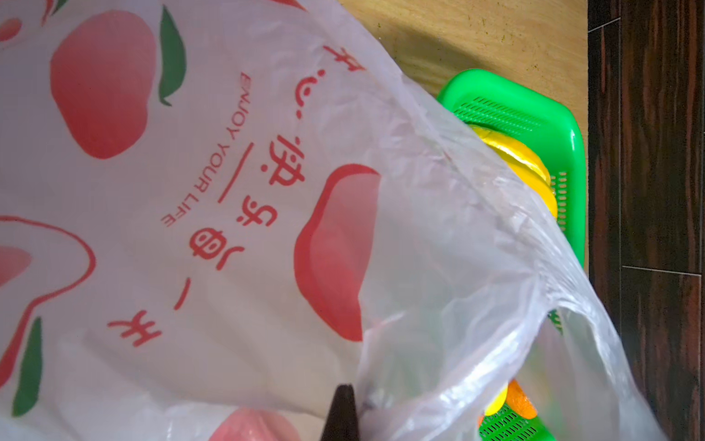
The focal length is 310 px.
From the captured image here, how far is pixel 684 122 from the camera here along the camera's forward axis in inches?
20.75

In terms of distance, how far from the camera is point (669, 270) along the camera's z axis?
1.817 feet

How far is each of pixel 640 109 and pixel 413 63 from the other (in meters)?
0.513

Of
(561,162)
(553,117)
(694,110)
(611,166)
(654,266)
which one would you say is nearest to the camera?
(553,117)

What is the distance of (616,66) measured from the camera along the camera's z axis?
0.601m

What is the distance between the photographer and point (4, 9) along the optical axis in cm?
17.3

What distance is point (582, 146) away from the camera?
0.372 m

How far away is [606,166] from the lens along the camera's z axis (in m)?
0.623

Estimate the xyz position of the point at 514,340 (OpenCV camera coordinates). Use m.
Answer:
(0.049, 0.034, 0.092)

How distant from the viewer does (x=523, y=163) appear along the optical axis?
0.322 metres

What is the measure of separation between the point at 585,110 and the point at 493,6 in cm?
30.3

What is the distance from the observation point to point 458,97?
0.262 m

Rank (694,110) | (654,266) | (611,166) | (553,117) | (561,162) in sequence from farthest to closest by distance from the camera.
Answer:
1. (611,166)
2. (654,266)
3. (694,110)
4. (561,162)
5. (553,117)

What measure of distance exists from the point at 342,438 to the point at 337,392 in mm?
13

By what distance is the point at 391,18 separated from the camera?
0.341 meters

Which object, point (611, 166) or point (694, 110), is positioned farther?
point (611, 166)

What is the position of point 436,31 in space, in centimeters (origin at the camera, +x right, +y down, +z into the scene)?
(10.1, -21.4, 37.7)

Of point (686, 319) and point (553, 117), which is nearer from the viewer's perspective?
point (553, 117)

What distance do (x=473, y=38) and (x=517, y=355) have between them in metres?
0.431

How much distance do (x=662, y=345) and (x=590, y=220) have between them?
247 millimetres

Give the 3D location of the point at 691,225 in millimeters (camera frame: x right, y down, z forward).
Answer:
(585, 8, 527)

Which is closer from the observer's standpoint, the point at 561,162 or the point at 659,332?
the point at 561,162

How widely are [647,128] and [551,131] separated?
1.217 feet
